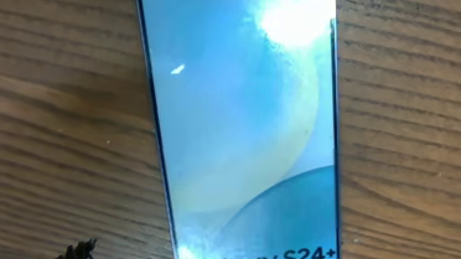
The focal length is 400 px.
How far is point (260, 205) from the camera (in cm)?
17.6
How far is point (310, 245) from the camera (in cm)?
18.5
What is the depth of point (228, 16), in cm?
15.4
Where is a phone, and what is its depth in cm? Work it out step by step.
Location: (242, 97)
Edge pixels: (152, 108), (337, 100)
Apparent size = √((337 − 152)² + (108 − 100)²) = 185 px
Actual size ≈ 7.5 cm
Distance from the camera = focal length × actual size ÷ apparent size = 400 × 7.5 ÷ 185 = 16.2 cm
